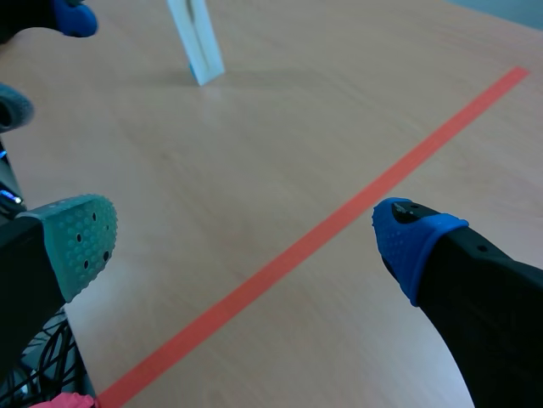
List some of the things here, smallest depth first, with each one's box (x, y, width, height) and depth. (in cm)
1. red tape strip: [98, 67, 431, 341]; 28.2 cm
2. white rectangular block: [167, 0, 58, 85]; 42.2 cm

